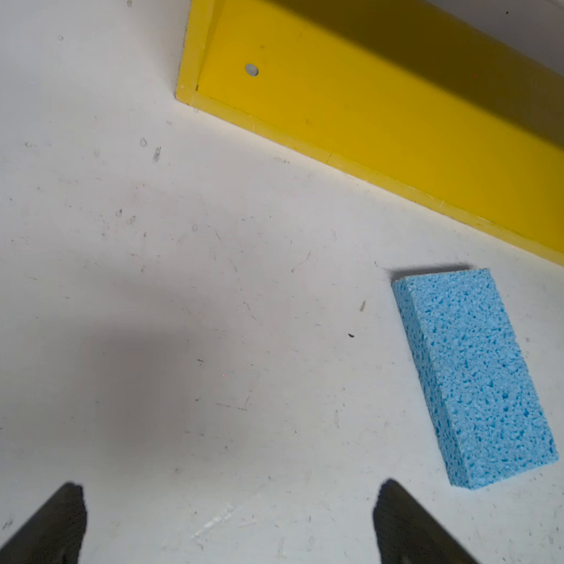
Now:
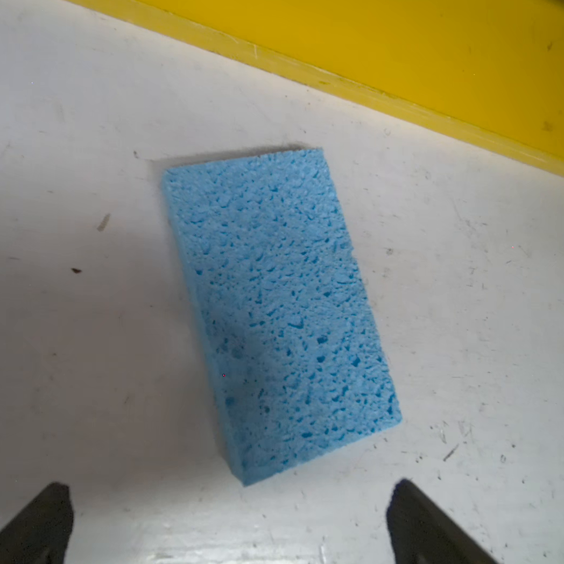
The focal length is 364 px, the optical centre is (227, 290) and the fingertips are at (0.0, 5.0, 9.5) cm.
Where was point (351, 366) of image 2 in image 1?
[523, 416]
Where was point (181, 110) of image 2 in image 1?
[398, 237]
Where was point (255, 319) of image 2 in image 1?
[465, 378]
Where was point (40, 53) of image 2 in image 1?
[320, 198]
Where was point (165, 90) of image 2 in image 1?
[388, 224]
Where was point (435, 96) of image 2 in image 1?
[548, 237]
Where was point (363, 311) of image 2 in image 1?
[527, 379]
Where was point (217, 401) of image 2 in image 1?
[439, 431]
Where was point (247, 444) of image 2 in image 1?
[471, 461]
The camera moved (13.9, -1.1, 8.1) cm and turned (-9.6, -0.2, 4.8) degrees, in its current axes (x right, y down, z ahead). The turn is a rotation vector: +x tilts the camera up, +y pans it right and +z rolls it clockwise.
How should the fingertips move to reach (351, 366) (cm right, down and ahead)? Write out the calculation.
In image 1: (523, 416)
Lens distortion: small
Corrected for the turn = (523, 416) rotated by (9.6, 0.2, -4.8) degrees = (521, 327)
Parallax in x = 521 − 351 = 170 px
Pixels from centre = 521 − 227 = 294 px
Depth = (focal length × move right − pixels from centre × move ahead) / parallax = (364 × 13.9 − 294 × 8.1) / 170 = (5059.6 − 2381.4) / 170 = 2678.2 / 170 = 15.8 cm
Right of the camera ≈ 5.4 cm
Down from the camera ≈ 3.1 cm
Offset = (right, down, depth) − fingertips = (5.4, 3.1, 15.8) − (0.0, 5.0, 9.5) = (5.4, -1.9, 6.3) cm
Would closing now pinch that exact spot? no
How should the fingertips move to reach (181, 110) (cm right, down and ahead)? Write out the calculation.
In image 1: (398, 237)
Lens distortion: small
Corrected for the turn = (398, 237) rotated by (9.6, 0.2, -4.8) degrees = (399, 157)
Parallax in x = 399 − 181 = 218 px
Pixels from centre = 399 − 227 = 172 px
Depth = (focal length × move right − pixels from centre × move ahead) / parallax = (364 × 13.9 − 172 × 8.1) / 218 = (5059.6 − 1393.2) / 218 = 3666.4 / 218 = 16.8 cm
Right of the camera ≈ -2.1 cm
Down from the camera ≈ -7.8 cm
Offset = (right, down, depth) − fingertips = (-2.1, -7.8, 16.8) − (0.0, 5.0, 9.5) = (-2.1, -12.8, 7.3) cm
Would closing now pinch that exact spot? no
